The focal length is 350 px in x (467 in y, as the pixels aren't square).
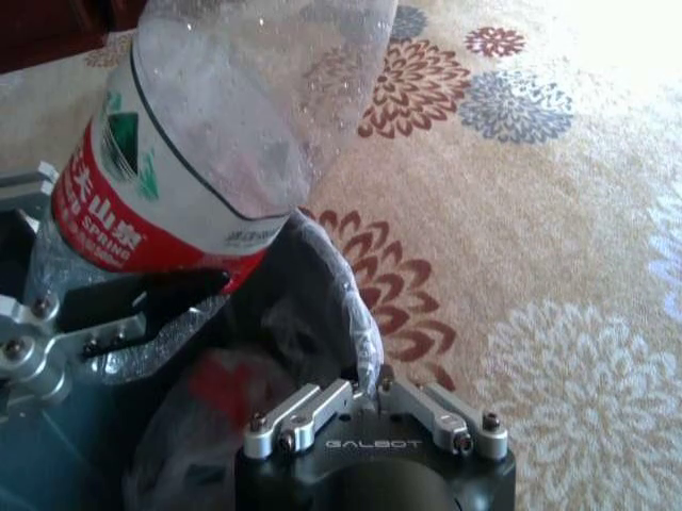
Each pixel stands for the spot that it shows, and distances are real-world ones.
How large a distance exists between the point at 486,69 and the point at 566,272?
2.244 ft

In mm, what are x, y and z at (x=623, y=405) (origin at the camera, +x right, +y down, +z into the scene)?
(411, 159, 510)

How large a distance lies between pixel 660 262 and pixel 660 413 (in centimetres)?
25.7

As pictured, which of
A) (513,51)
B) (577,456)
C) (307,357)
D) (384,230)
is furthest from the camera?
(513,51)

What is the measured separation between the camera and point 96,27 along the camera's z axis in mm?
1586

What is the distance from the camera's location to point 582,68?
3.546 ft

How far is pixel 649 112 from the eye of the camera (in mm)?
916

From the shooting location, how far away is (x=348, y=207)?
31.98 inches

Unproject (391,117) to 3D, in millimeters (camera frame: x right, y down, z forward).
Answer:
(136, -317, 1021)

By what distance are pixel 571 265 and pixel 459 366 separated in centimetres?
28.9

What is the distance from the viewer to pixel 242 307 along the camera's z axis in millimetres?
245

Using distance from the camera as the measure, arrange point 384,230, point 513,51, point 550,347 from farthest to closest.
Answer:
point 513,51
point 384,230
point 550,347

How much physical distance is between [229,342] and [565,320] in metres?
0.576

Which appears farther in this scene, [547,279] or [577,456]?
[547,279]

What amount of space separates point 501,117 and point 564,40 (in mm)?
486

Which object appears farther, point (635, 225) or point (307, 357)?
point (635, 225)

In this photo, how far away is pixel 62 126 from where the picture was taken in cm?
118.4

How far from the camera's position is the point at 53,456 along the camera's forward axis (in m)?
0.201

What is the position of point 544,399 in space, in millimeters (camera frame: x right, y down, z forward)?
(301, 157, 524)

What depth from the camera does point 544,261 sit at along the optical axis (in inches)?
26.49

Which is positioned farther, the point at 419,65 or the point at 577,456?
the point at 419,65

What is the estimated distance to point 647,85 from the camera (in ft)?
3.244

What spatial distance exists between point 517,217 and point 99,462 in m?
0.761
